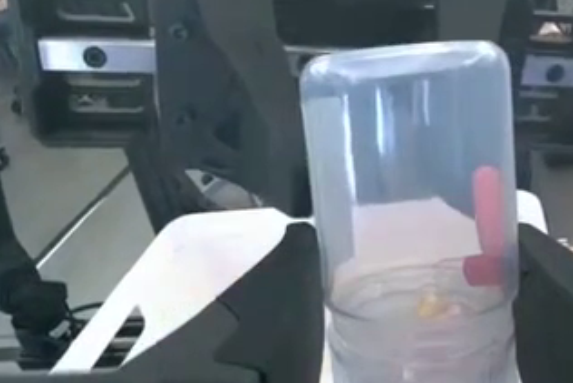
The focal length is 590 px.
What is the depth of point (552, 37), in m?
0.20
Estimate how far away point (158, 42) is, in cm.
15.5
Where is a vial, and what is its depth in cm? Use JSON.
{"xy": [412, 236], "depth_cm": 9.1}
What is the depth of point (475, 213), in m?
0.09
